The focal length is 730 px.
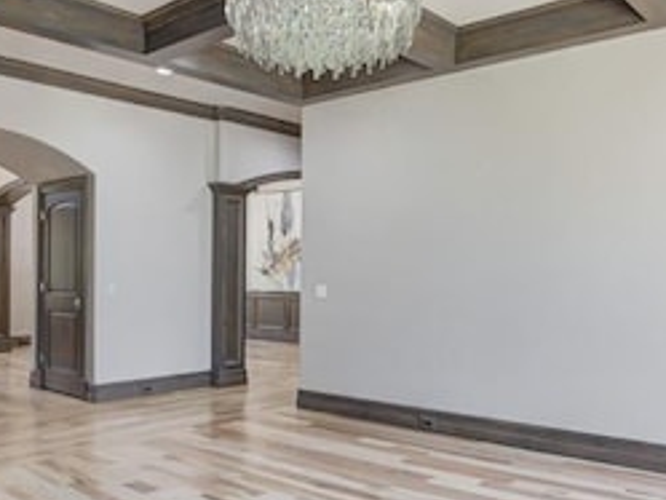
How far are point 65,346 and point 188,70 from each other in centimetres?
328

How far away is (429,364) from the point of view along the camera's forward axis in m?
5.99

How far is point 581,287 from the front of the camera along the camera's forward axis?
5228 millimetres

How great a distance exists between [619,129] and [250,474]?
11.1ft

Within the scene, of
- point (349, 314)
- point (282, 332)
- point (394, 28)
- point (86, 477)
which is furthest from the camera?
point (282, 332)

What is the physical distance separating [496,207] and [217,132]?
3592 millimetres

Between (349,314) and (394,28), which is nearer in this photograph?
(394,28)

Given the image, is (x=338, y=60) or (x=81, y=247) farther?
(x=81, y=247)

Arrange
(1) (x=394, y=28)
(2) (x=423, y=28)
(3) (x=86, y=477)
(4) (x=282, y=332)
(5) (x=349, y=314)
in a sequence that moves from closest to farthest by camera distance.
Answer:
(1) (x=394, y=28)
(3) (x=86, y=477)
(2) (x=423, y=28)
(5) (x=349, y=314)
(4) (x=282, y=332)

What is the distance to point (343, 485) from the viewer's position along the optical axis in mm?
4380

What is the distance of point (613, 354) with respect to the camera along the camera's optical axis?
508cm

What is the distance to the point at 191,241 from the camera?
784 cm

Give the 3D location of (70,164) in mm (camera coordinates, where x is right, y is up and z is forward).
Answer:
(-2520, 808, 6940)

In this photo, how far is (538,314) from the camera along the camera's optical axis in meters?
5.42

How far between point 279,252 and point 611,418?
27.8 ft

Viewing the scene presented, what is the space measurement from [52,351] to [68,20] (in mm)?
3947

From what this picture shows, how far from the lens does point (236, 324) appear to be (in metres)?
8.20

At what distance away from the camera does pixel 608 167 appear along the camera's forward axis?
515 centimetres

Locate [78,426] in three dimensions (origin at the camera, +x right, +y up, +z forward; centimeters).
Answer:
(-211, -146, 591)

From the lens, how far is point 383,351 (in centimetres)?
630

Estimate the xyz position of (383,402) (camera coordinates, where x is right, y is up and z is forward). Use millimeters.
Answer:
(423, -1318, 6258)

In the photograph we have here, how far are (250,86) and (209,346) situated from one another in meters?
2.95

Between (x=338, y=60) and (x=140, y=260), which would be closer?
(x=338, y=60)
